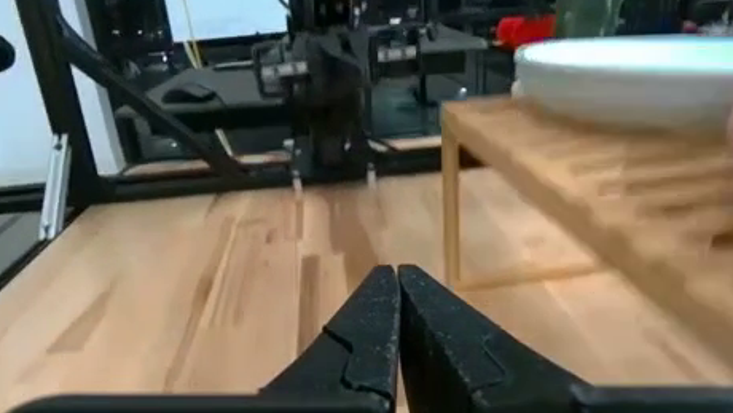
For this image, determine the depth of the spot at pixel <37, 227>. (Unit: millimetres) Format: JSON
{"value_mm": 680}
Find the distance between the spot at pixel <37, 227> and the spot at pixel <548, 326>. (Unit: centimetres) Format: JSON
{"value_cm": 65.0}
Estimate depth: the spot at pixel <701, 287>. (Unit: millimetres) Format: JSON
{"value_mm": 163}
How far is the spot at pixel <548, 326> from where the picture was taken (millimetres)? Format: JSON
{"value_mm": 421}
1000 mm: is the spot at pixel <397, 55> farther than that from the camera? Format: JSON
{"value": false}
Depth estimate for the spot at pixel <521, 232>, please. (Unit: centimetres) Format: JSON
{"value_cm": 57.5}
